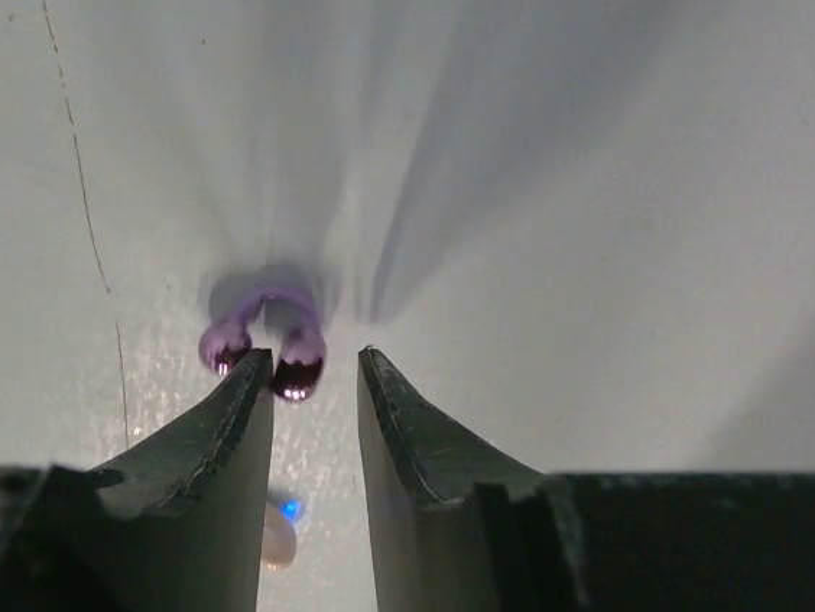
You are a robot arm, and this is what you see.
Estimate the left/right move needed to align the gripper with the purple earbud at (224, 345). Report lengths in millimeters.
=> Left by 22 mm
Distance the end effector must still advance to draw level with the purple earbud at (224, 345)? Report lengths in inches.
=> 0.2 in
